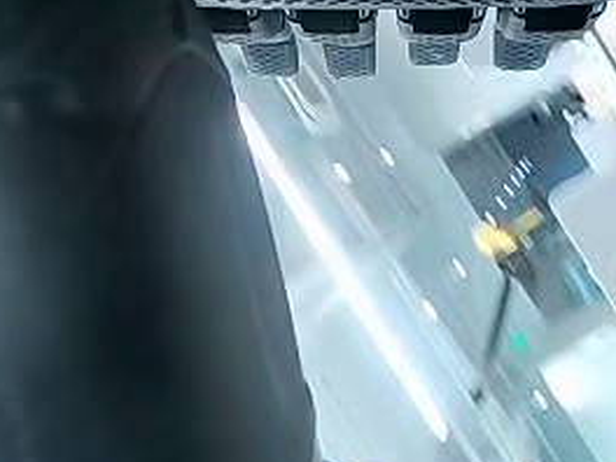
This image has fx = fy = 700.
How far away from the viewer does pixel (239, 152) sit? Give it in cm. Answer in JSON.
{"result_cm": 6.6}
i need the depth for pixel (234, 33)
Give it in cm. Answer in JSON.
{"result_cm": 11.2}
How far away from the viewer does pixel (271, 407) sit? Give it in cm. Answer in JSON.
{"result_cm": 6.8}
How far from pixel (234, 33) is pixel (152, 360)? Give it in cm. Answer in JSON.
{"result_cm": 6.8}
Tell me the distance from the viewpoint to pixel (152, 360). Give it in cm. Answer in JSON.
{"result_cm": 5.7}
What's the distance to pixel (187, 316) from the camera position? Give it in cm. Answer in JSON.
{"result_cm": 5.8}
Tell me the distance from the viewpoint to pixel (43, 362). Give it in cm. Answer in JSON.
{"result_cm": 5.5}
